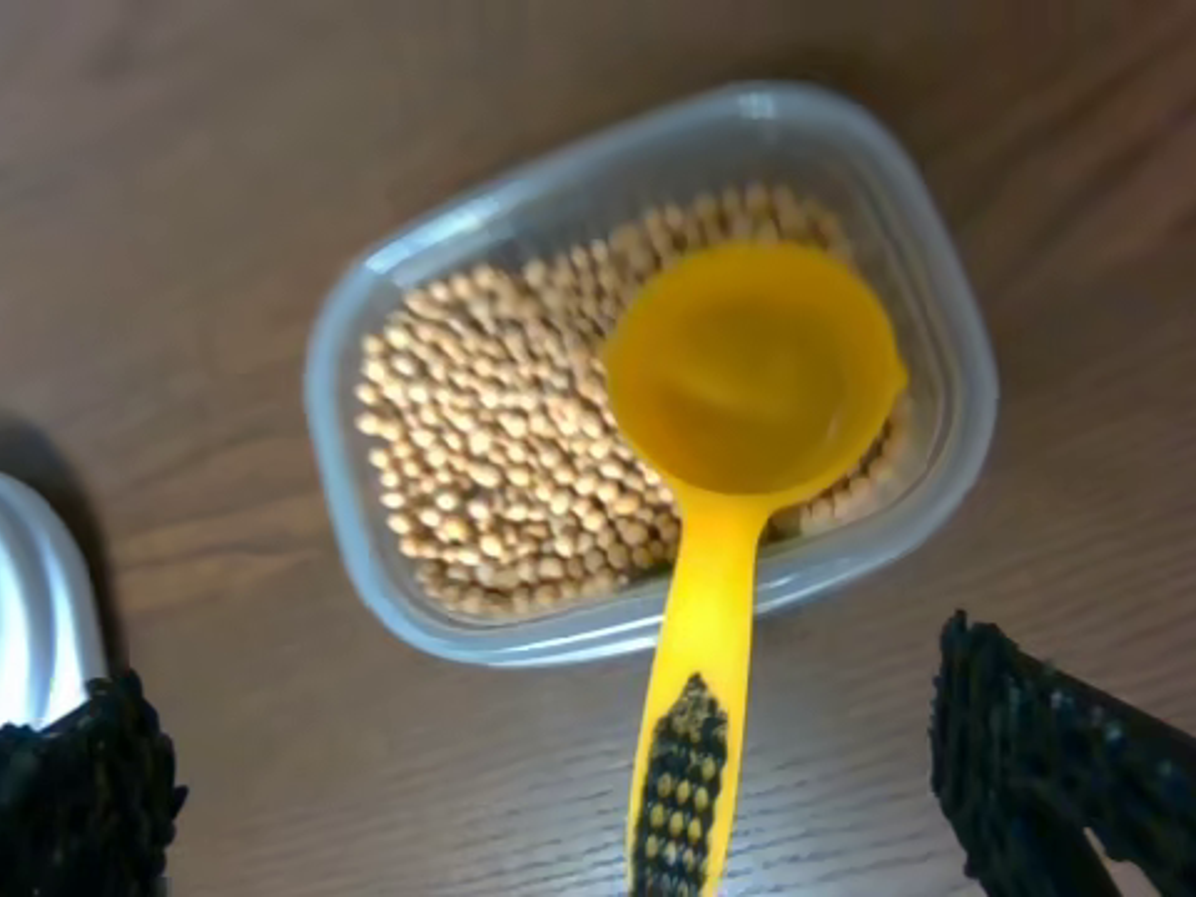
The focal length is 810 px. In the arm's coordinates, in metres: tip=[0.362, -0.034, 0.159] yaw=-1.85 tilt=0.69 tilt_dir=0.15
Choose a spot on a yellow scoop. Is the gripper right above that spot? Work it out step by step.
Yellow scoop: at (743, 397)
Going straight down, the gripper lands at: (650, 675)
Gap right in the image ≈ 0.021 m
Gap up in the image ≈ 0.065 m
Image right, in the arm's axes = (cos(yaw), sin(yaw)) = (cos(-1.85), sin(-1.85)) = (-0.276, -0.961)
Image up, in the arm's axes = (-sin(yaw), cos(yaw)) = (0.961, -0.276)
Move = gap right × image right + gap up × image up = 0.021 × (-0.276, -0.961) + 0.065 × (0.961, -0.276) = (0.057, -0.038) m
Goal = tip + move = (0.362, -0.034) + (0.057, -0.038) = (0.419, -0.072) m
Distance to move = √(0.057² + (-0.038)²) = 0.069 m
Lined up (within 0.02 m)? 0.069 ≥ 0.02, so no
